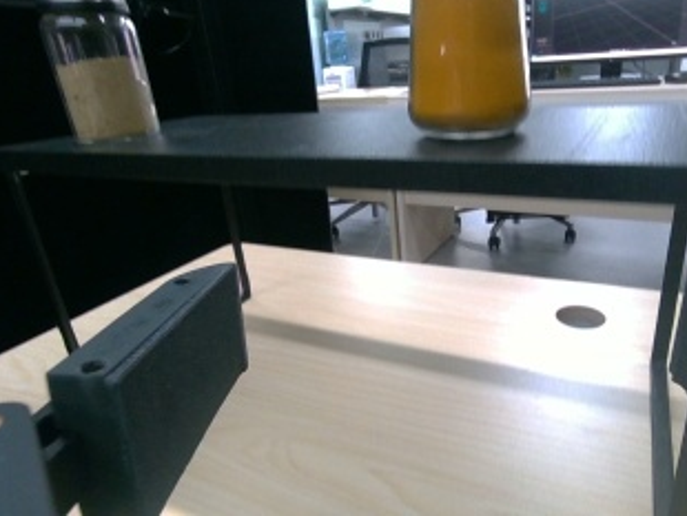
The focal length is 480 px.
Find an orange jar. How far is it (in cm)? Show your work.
Pixel: (468, 78)
Edge pixels: (411, 62), (526, 62)
Size in pixels = 526 − 411 = 115 px
True size ≈ 5.8 cm
Distance = focal length × true size / size in pixels = 480 × 5.8 / 115 = 24.2 cm
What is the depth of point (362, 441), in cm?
30.3
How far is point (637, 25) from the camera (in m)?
1.68
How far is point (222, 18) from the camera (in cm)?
147.3
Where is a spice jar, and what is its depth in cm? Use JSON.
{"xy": [87, 27], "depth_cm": 31.3}
